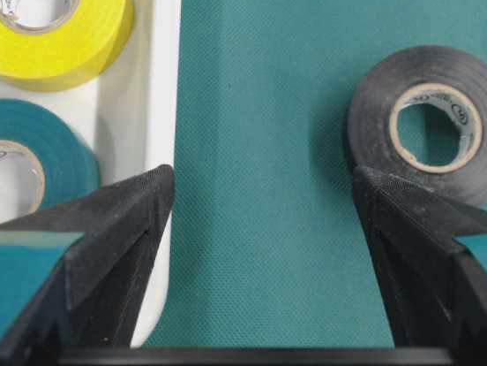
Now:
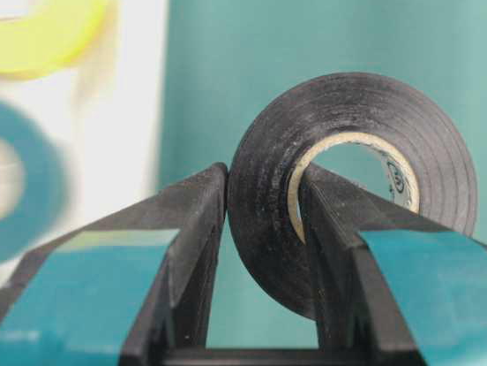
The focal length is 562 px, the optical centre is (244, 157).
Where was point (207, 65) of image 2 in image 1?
[227, 59]
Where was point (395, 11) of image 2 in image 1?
out of view
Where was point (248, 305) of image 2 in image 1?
[292, 296]
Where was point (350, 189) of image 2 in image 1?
on the gripper
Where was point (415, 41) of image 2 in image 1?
[435, 13]
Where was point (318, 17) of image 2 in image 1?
[333, 1]
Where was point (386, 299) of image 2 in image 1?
on the gripper
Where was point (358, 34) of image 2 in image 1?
[375, 13]
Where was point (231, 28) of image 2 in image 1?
[247, 21]
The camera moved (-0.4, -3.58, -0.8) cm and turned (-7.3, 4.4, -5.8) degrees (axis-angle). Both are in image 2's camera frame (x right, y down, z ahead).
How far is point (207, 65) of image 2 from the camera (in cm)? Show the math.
In image 1: (227, 59)
Lens distortion: small
Without the rotation = (227, 59) rotated by (7.3, -4.4, 5.8) degrees = (197, -21)
Disparity in y = -21 - 65 = -86 px
Pixels from centre = -21 - 157 = -178 px
Depth = (focal length * move down - pixels from centre * move ahead) / disparity = (562 * (-3.58) - (-178) * (-0.8)) / (-86) = (-2011.96 - 142.4) / (-86) = -2154.36 / (-86) = 25.1 cm
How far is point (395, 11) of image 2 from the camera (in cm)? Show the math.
In image 1: out of view, so can't triangulate
Estimated depth: about 25.8 cm
